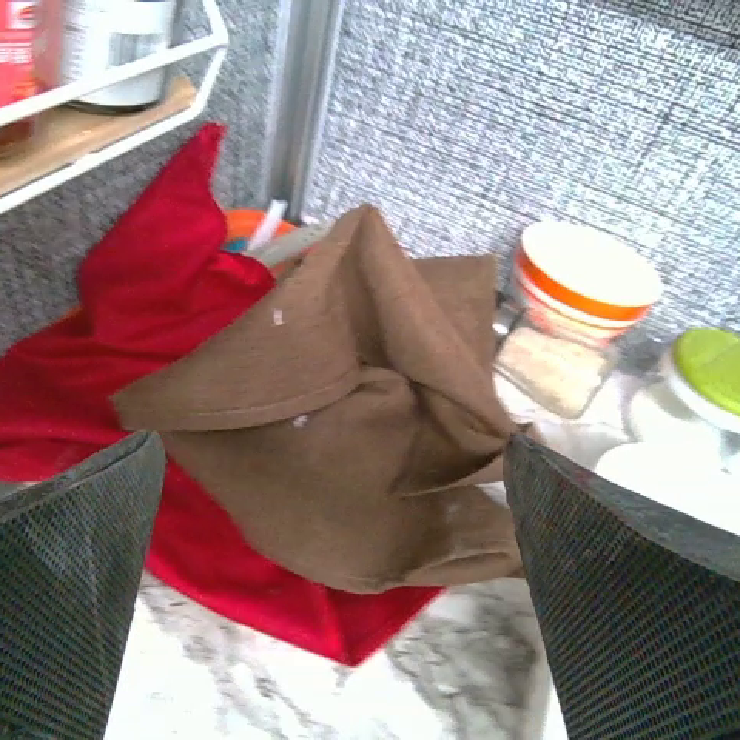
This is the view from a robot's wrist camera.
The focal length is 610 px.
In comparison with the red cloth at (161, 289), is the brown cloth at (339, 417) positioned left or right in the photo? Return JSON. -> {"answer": "right"}
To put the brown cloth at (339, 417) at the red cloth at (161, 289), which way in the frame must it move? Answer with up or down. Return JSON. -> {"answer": "up"}
